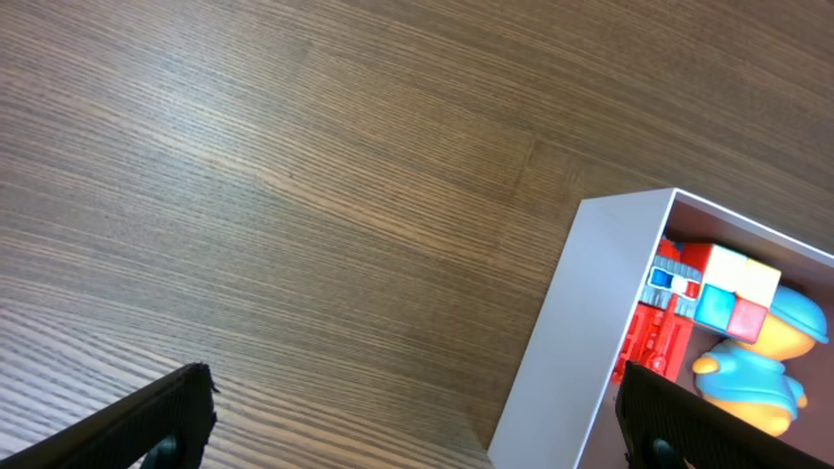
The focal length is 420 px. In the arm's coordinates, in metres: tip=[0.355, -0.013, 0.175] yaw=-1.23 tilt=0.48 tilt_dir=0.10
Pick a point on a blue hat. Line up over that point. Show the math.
Blue hat: pixel (795, 308)
Spot straight below the gripper: (381, 289)
Error right in the picture ≈ 0.262 m
Error up in the picture ≈ -0.008 m
Picture right, in the arm's axes = (cos(yaw), sin(yaw)) = (cos(-1.23), sin(-1.23)) = (0.334, -0.942)
Picture up, in the arm's axes = (-sin(yaw), cos(yaw)) = (0.942, 0.334)
Move = error right × picture right + error up × picture up = 0.262 × (0.334, -0.942) + (-0.008) × (0.942, 0.334) = (0.080, -0.249) m
New position = tip + move = (0.355, -0.013) + (0.080, -0.249) = (0.435, -0.262) m
Length of the move = √(0.080² + (-0.249)²) = 0.262 m
Already lined up (within 0.02 m)? 0.262 ≥ 0.02, so no
